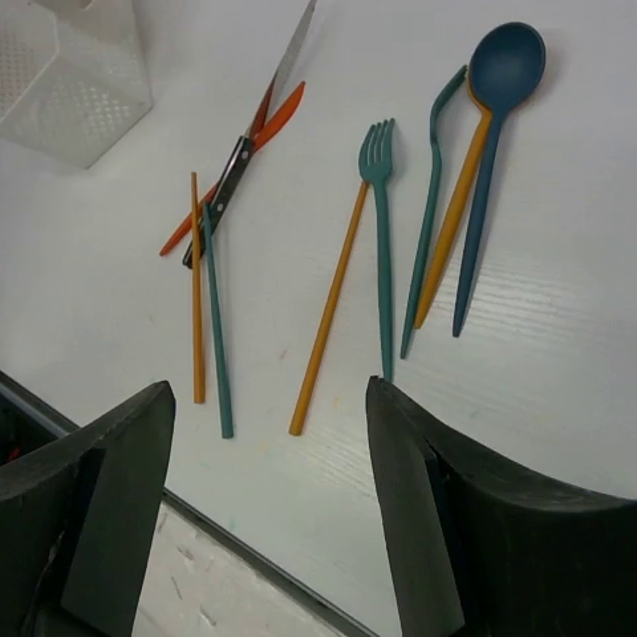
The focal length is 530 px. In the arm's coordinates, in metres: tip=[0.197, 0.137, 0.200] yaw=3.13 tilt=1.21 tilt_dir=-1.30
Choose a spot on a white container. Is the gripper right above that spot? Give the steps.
White container: pixel (60, 78)
Going straight down, the gripper lands at: (476, 419)
Offset right in the picture ≈ -0.296 m
Offset up in the picture ≈ 0.304 m
Picture right, in the arm's axes = (cos(yaw), sin(yaw)) = (cos(3.13), sin(3.13)) = (-1.000, 0.012)
Picture up, in the arm's axes = (-sin(yaw), cos(yaw)) = (-0.012, -1.000)
Move = offset right * picture right + offset up * picture up = -0.296 * (-1.000, 0.012) + 0.304 * (-0.012, -1.000) = (0.292, -0.308) m
Goal = tip + move = (0.197, 0.137) + (0.292, -0.308) = (0.489, -0.171) m
Distance to move = sqrt(0.292^2 + (-0.308)^2) = 0.424 m
Lined up (within 0.02 m)? 0.424 >= 0.02, so no
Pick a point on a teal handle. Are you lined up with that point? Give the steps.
Teal handle: pixel (485, 178)
Going straight down, the gripper lands at: (476, 419)
Offset right in the picture ≈ 0.024 m
Offset up in the picture ≈ 0.130 m
Picture right, in the arm's axes = (cos(yaw), sin(yaw)) = (cos(3.13), sin(3.13)) = (-1.000, 0.012)
Picture up, in the arm's axes = (-sin(yaw), cos(yaw)) = (-0.012, -1.000)
Move = offset right * picture right + offset up * picture up = 0.024 * (-1.000, 0.012) + 0.130 * (-0.012, -1.000) = (-0.026, -0.130) m
Goal = tip + move = (0.197, 0.137) + (-0.026, -0.130) = (0.171, 0.007) m
Distance to move = sqrt((-0.026)^2 + (-0.130)^2) = 0.133 m
Lined up (within 0.02 m)? 0.133 >= 0.02, so no
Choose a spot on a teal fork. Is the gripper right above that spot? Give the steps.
Teal fork: pixel (374, 162)
Going straight down, the gripper lands at: (476, 419)
Offset right in the picture ≈ -0.041 m
Offset up in the picture ≈ 0.163 m
Picture right, in the arm's axes = (cos(yaw), sin(yaw)) = (cos(3.13), sin(3.13)) = (-1.000, 0.012)
Picture up, in the arm's axes = (-sin(yaw), cos(yaw)) = (-0.012, -1.000)
Move = offset right * picture right + offset up * picture up = -0.041 * (-1.000, 0.012) + 0.163 * (-0.012, -1.000) = (0.039, -0.163) m
Goal = tip + move = (0.197, 0.137) + (0.039, -0.163) = (0.236, -0.026) m
Distance to move = sqrt(0.039^2 + (-0.163)^2) = 0.168 m
Lined up (within 0.02 m)? 0.168 >= 0.02, so no
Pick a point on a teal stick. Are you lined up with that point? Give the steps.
Teal stick: pixel (224, 398)
Going straight down, the gripper lands at: (476, 419)
Offset right in the picture ≈ -0.185 m
Offset up in the picture ≈ 0.025 m
Picture right, in the arm's axes = (cos(yaw), sin(yaw)) = (cos(3.13), sin(3.13)) = (-1.000, 0.012)
Picture up, in the arm's axes = (-sin(yaw), cos(yaw)) = (-0.012, -1.000)
Move = offset right * picture right + offset up * picture up = -0.185 * (-1.000, 0.012) + 0.025 * (-0.012, -1.000) = (0.185, -0.027) m
Goal = tip + move = (0.197, 0.137) + (0.185, -0.027) = (0.382, 0.110) m
Distance to move = sqrt(0.185^2 + (-0.027)^2) = 0.187 m
Lined up (within 0.02 m)? 0.187 >= 0.02, so no
